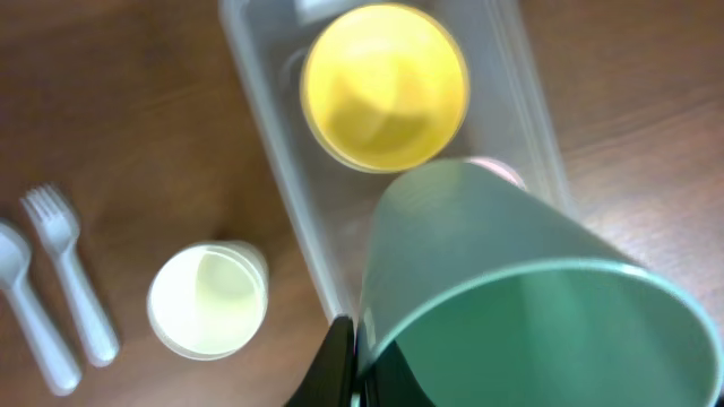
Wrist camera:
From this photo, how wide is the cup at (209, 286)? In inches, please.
3.2
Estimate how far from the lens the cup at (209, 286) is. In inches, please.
12.3
